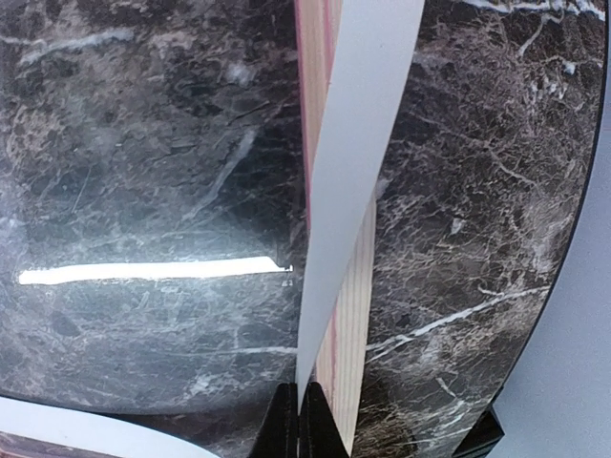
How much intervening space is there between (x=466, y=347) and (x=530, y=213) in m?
0.093

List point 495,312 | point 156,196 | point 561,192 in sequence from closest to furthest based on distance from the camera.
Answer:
point 156,196, point 561,192, point 495,312

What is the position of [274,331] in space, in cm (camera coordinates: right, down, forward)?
(-1.0, 4.7, 14.6)

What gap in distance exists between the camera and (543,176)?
0.135 m

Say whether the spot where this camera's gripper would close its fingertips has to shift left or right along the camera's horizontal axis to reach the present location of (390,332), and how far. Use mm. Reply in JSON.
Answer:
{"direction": "right", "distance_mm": 48}

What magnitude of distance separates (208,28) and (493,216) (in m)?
0.145

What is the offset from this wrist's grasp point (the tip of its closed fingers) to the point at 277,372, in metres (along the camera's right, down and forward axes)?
(-0.010, 0.022, 0.065)

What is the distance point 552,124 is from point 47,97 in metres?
0.220

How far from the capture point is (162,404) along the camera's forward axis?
0.160 metres

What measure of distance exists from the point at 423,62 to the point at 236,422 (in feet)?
0.692

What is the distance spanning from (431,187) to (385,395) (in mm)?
137

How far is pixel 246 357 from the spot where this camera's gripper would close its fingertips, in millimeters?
63

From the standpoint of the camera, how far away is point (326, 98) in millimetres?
105

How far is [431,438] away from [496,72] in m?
0.286

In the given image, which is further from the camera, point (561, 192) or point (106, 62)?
point (561, 192)

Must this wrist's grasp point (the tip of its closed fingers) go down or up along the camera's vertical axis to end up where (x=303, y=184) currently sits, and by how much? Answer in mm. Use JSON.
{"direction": "up", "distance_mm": 68}

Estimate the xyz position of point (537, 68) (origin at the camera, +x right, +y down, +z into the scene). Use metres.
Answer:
(0.111, -0.074, 0.110)

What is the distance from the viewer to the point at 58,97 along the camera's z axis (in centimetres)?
8.8

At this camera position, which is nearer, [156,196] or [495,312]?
[156,196]

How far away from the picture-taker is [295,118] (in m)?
0.107

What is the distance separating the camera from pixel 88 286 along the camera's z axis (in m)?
0.121

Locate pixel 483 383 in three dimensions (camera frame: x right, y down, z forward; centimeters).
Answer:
(14.5, 12.0, 20.7)

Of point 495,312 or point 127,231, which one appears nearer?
point 127,231

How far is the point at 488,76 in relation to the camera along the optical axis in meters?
0.110

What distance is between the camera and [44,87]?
85mm

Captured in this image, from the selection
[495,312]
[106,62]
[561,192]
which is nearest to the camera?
[106,62]

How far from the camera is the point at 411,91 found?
0.356ft
